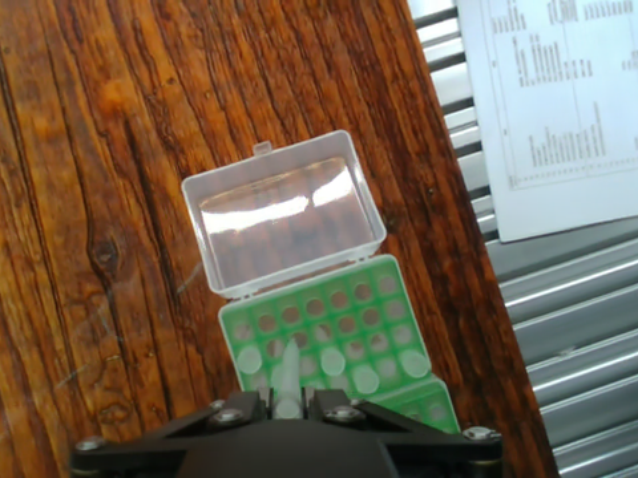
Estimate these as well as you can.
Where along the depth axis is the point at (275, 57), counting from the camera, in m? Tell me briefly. Maybe 0.52 metres.
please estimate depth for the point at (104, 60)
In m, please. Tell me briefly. About 0.50 metres.
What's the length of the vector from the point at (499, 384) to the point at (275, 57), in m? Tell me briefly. I'd say 0.35 metres.
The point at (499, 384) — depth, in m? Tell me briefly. Somewhere near 0.54 metres.
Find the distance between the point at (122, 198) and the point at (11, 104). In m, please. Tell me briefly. About 0.12 metres, straight-line.
